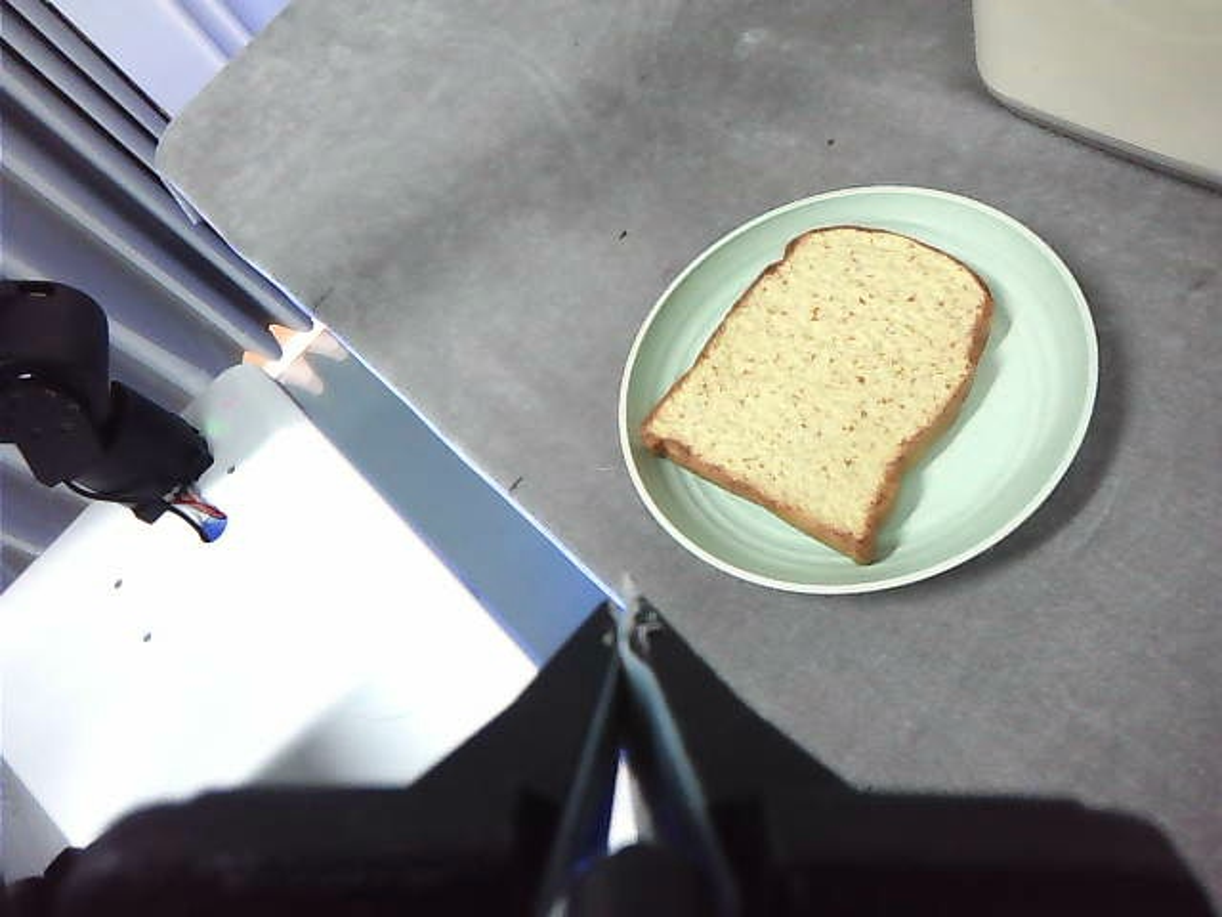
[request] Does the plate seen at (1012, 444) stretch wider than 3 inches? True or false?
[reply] True
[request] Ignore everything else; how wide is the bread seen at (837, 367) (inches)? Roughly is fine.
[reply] 4 inches
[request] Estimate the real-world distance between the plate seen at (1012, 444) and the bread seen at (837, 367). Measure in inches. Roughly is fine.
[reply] 3 inches
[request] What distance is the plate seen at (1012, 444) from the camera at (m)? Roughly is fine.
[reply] 0.35 meters
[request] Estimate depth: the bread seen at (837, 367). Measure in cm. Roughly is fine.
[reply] 37 centimeters
